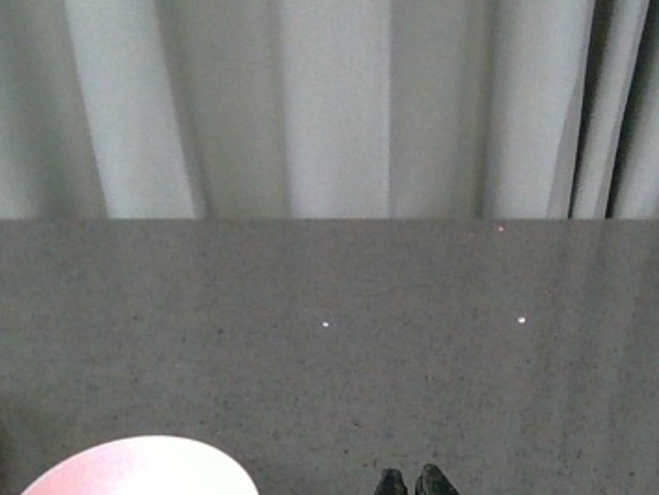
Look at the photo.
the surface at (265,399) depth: 0.48 meters
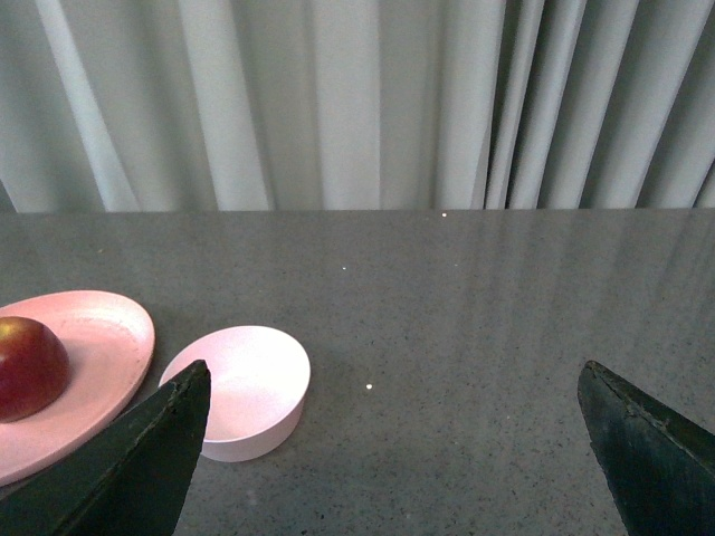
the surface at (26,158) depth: 0.72 meters
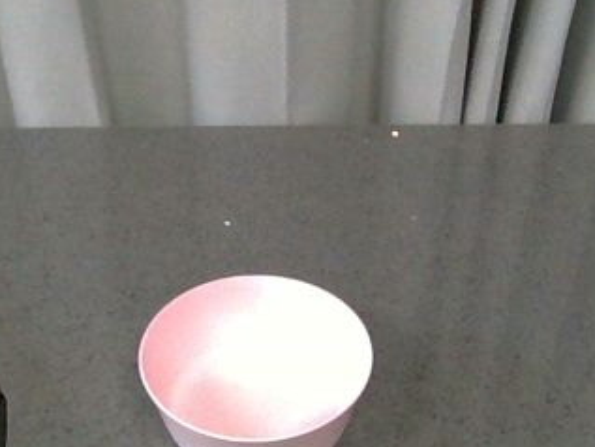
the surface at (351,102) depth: 0.75 meters
